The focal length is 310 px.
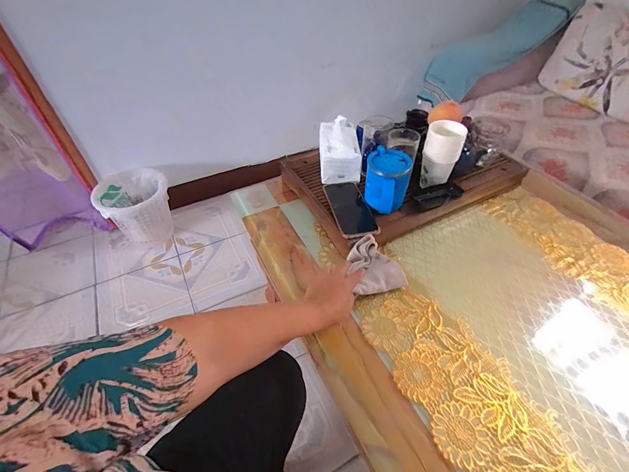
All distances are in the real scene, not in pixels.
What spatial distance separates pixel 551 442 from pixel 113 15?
112.4cm

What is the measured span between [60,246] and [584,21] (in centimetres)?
228.0

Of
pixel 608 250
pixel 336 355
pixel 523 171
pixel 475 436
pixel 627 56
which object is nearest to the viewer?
pixel 475 436

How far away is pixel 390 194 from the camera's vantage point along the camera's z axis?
1.999ft

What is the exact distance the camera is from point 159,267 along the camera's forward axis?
1.201 meters

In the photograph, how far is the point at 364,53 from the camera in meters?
1.218

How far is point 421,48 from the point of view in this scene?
4.274 ft

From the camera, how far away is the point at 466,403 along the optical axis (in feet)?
1.510

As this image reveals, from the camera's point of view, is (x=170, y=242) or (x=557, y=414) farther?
(x=170, y=242)

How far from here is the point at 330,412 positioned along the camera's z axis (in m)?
0.870

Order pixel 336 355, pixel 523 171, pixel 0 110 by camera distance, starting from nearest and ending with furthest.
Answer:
pixel 336 355 < pixel 523 171 < pixel 0 110

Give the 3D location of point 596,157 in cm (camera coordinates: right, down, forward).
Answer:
(94.8, -26.2, 105.4)

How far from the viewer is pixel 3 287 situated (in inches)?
46.53

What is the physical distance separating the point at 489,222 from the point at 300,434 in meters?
0.717

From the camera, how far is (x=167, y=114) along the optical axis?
117.9 centimetres

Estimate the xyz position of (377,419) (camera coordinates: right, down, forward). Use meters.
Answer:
(0.093, 0.270, 0.461)

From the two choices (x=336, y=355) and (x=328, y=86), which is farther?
(x=328, y=86)

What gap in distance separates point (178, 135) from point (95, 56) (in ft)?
1.437

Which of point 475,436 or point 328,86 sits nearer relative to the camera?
point 475,436

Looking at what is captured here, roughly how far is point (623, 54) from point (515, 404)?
4.834 feet

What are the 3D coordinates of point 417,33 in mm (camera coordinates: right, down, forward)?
(399, -779, 1210)

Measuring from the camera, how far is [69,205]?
1.308 meters

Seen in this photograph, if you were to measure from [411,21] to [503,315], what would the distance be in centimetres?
108.2
